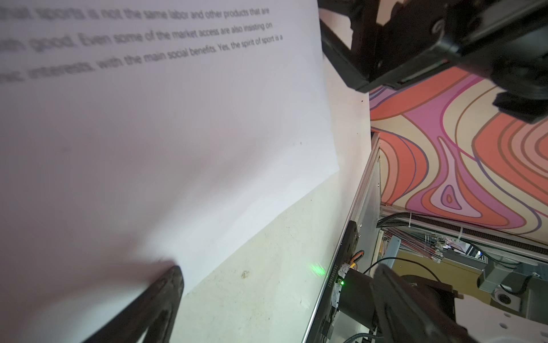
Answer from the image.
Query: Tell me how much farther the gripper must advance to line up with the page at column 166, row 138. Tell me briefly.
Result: The page at column 166, row 138: 1.8 centimeters.
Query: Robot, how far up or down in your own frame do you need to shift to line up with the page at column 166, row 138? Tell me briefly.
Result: Approximately 6.1 centimeters up.
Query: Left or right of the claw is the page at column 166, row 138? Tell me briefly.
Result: Pretty sure it's left.
